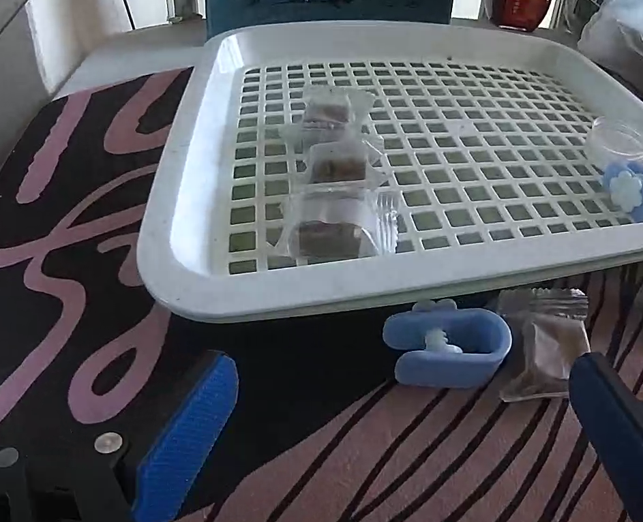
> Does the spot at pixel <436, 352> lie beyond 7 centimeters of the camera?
Yes
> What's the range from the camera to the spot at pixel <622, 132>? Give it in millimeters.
199
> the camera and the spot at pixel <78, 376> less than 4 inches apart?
No
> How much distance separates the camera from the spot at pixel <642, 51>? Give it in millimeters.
298
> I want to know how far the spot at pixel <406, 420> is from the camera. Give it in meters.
0.131
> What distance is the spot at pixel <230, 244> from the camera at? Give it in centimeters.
17.0
